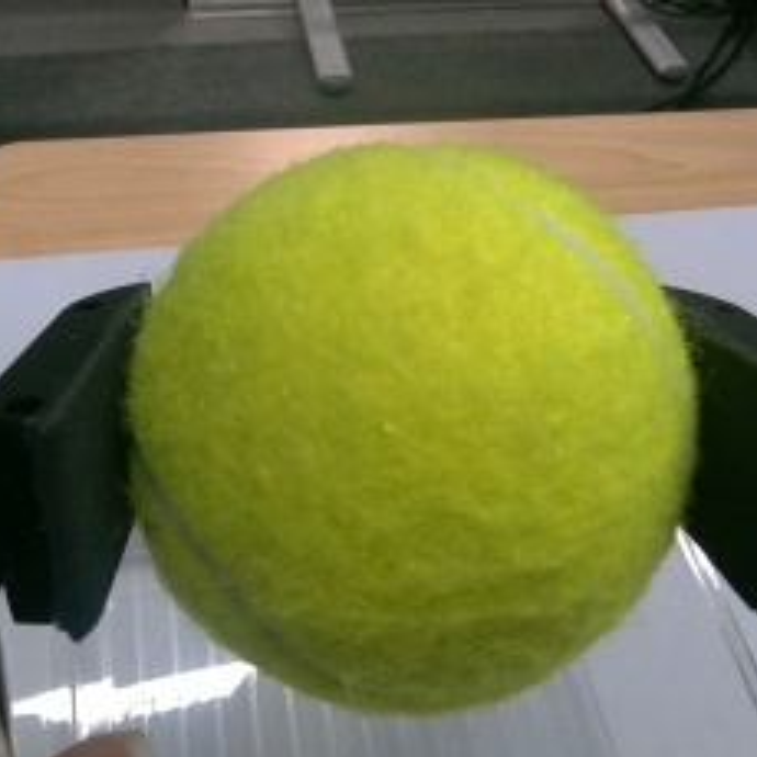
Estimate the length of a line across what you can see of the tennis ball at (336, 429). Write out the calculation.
Actual size ≈ 6.8 cm
Edge pixels: (133, 429), (692, 429)
Apparent size = 692 − 133 = 559 px
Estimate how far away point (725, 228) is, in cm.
34.7
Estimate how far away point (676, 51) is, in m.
1.670
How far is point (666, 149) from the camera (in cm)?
41.4
